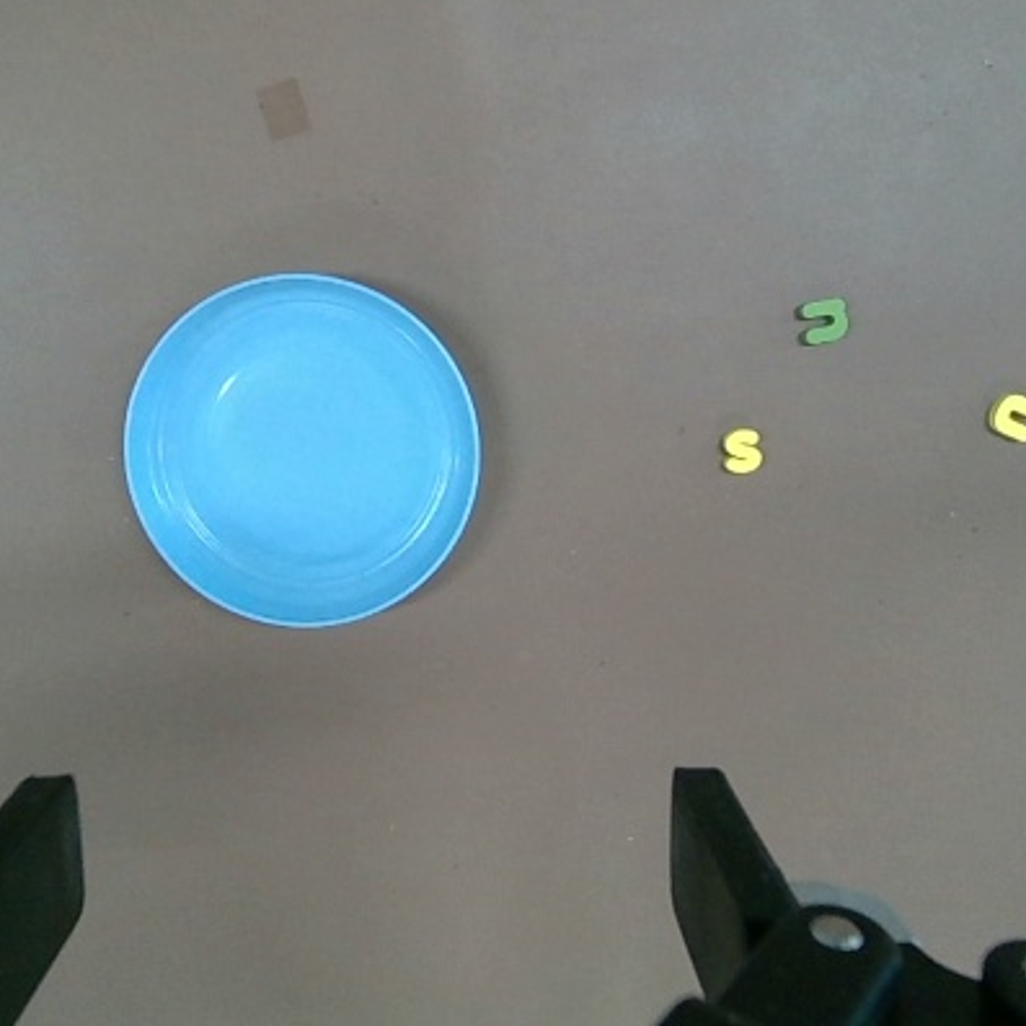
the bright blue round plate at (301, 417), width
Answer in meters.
About 0.197 meters, judging by the image.
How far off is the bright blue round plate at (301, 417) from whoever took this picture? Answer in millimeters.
572 millimeters, roughly.
